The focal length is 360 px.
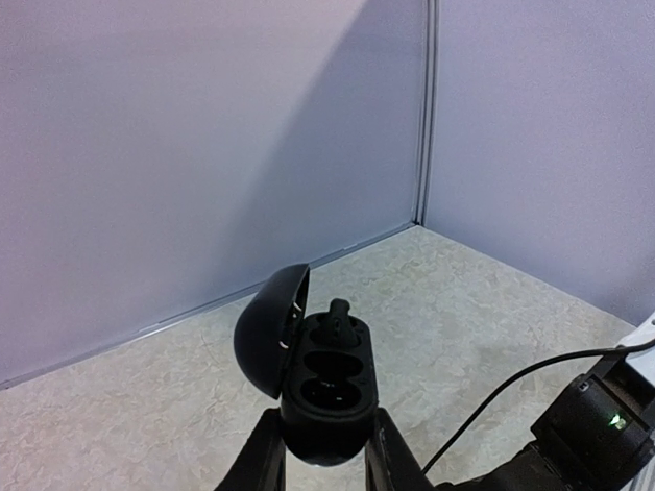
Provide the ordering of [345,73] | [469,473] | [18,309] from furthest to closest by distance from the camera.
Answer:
[345,73]
[18,309]
[469,473]

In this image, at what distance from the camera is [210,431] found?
42.6cm

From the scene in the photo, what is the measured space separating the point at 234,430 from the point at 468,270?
2.014 ft

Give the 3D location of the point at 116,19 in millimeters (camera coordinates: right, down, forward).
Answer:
(-319, -342, 395)

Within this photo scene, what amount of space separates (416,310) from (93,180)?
622mm

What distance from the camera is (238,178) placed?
0.648m

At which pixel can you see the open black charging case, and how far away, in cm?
(329, 384), 8.2 cm

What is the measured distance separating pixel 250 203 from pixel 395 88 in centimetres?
46.9

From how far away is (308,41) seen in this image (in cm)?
62.2

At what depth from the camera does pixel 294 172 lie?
2.379 ft

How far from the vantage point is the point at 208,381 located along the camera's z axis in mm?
510

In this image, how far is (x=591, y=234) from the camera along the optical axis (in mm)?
665

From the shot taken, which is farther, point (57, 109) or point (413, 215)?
point (413, 215)

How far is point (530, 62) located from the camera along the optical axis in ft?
2.142

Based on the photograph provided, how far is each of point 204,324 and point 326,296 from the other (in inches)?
9.73

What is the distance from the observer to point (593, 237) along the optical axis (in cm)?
66.4

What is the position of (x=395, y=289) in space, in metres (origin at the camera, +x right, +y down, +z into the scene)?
(0.143, 0.091, 0.730)

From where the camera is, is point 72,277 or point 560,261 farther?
point 560,261
